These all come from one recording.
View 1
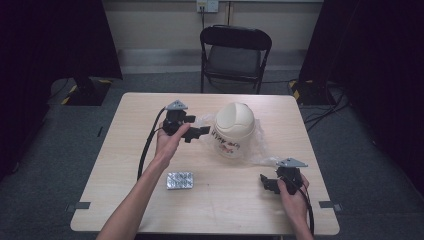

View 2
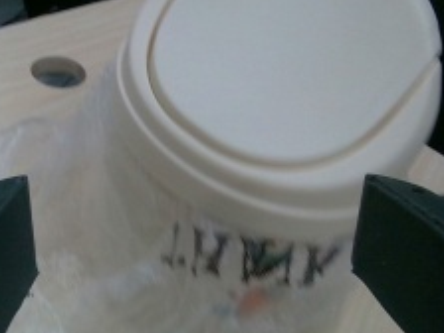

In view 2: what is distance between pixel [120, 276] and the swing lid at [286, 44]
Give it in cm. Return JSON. {"value_cm": 11.5}
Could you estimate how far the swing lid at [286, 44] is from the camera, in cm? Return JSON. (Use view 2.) {"value_cm": 16.3}
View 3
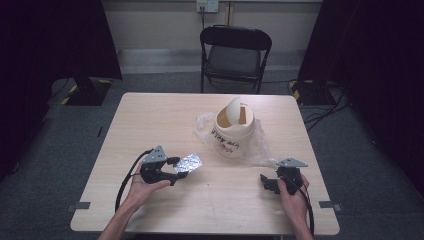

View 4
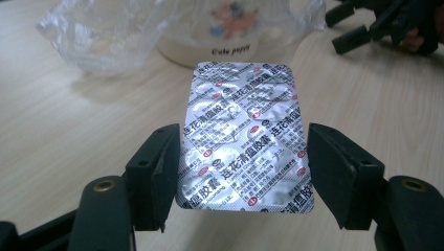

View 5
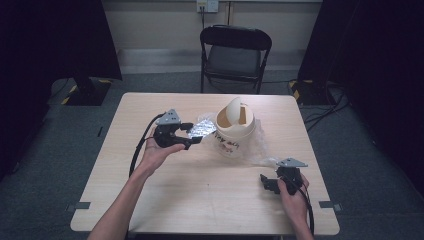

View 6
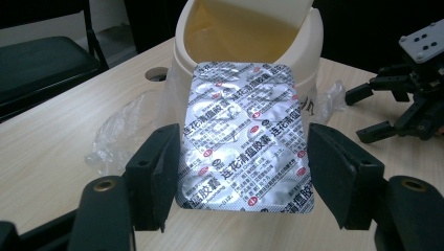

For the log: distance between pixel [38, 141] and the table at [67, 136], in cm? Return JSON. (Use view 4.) {"value_cm": 2.0}
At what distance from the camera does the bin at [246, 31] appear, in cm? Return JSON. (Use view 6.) {"value_cm": 19.5}
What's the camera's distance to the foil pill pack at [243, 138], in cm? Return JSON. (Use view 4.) {"value_cm": 9.9}
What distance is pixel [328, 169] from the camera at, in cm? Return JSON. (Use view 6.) {"value_cm": 8.2}
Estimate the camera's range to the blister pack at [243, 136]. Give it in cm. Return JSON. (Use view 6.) {"value_cm": 10.2}
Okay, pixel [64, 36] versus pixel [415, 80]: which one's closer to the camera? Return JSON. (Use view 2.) {"value": "pixel [415, 80]"}
